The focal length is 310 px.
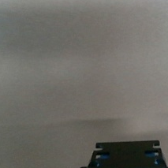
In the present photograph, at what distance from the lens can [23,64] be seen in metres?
0.20

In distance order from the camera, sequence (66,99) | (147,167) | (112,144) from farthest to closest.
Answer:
(66,99) > (112,144) > (147,167)

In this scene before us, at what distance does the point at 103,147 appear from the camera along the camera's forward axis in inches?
6.10

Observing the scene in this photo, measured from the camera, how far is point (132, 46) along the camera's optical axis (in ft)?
0.61

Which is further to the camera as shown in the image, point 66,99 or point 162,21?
point 66,99

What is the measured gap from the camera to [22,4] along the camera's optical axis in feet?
0.62

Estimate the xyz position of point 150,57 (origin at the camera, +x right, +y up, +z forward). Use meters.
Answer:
(0.041, 0.016, 0.185)

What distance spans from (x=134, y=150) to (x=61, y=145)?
7.4 cm

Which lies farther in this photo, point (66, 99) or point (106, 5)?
point (66, 99)

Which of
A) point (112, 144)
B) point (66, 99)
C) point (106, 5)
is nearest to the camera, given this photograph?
point (112, 144)

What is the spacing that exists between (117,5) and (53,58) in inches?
2.04

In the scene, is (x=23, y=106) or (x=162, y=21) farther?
(x=23, y=106)

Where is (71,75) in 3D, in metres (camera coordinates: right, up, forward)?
(-0.007, 0.006, 0.197)

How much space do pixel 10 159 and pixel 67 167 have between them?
0.04m

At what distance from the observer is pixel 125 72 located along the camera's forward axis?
0.19m

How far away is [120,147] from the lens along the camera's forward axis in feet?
0.51

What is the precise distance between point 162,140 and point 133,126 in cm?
2.2

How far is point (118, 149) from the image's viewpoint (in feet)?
0.50

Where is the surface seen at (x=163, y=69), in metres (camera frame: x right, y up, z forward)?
(0.049, 0.009, 0.185)

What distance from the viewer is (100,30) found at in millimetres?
185

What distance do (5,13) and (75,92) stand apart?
0.06 metres

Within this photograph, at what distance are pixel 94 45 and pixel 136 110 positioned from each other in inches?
1.94

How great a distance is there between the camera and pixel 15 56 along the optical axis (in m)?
0.20
